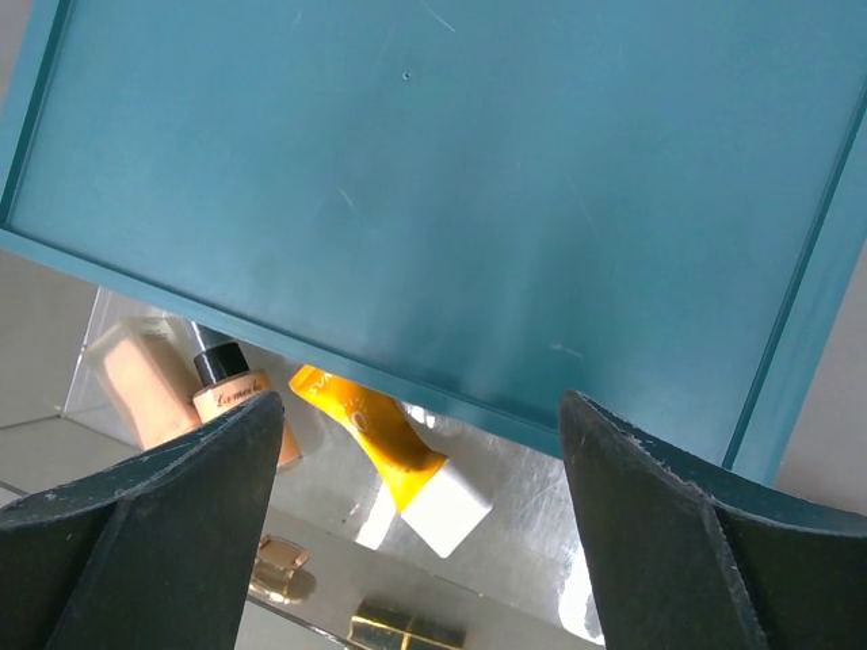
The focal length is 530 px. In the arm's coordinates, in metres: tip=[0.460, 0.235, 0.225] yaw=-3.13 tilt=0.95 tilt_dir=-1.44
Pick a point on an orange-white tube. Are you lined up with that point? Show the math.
Orange-white tube: pixel (386, 454)
Going straight down, the gripper lands at: (441, 392)
Gap right in the image ≈ -0.029 m
Gap up in the image ≈ -0.030 m
Image right, in the arm's axes = (cos(yaw), sin(yaw)) = (cos(-3.13), sin(-3.13)) = (-1.000, -0.012)
Image up, in the arm's axes = (-sin(yaw), cos(yaw)) = (0.012, -1.000)
Move = gap right × image right + gap up × image up = -0.029 × (-1.000, -0.012) + (-0.030) × (0.012, -1.000) = (0.029, 0.030) m
Goal = tip + move = (0.460, 0.235) + (0.029, 0.030) = (0.489, 0.265) m
Length of the move = √(0.029² + 0.030²) = 0.042 m
Lined up (within 0.02 m)? 0.042 ≥ 0.02, so no
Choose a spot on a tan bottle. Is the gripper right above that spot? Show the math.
Tan bottle: pixel (230, 390)
Going straight down, the gripper lands at: (441, 392)
Gap right in the image ≈ -0.106 m
Gap up in the image ≈ -0.004 m
Image right, in the arm's axes = (cos(yaw), sin(yaw)) = (cos(-3.13), sin(-3.13)) = (-1.000, -0.012)
Image up, in the arm's axes = (-sin(yaw), cos(yaw)) = (0.012, -1.000)
Move = gap right × image right + gap up × image up = -0.106 × (-1.000, -0.012) + (-0.004) × (0.012, -1.000) = (0.106, 0.005) m
Goal = tip + move = (0.460, 0.235) + (0.106, 0.005) = (0.566, 0.240) m
Length of the move = √(0.106² + 0.005²) = 0.106 m
Lined up (within 0.02 m)? 0.106 ≥ 0.02, so no
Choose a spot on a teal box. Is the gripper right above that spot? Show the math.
Teal box: pixel (407, 176)
Going straight down, the gripper lands at: (441, 392)
Gap right in the image ≈ -0.013 m
Gap up in the image ≈ 0.079 m
Image right, in the arm's axes = (cos(yaw), sin(yaw)) = (cos(-3.13), sin(-3.13)) = (-1.000, -0.012)
Image up, in the arm's axes = (-sin(yaw), cos(yaw)) = (0.012, -1.000)
Move = gap right × image right + gap up × image up = -0.013 × (-1.000, -0.012) + 0.079 × (0.012, -1.000) = (0.014, -0.079) m
Goal = tip + move = (0.460, 0.235) + (0.014, -0.079) = (0.474, 0.156) m
Length of the move = √(0.014² + (-0.079)²) = 0.080 m
Lined up (within 0.02 m)? 0.080 ≥ 0.02, so no
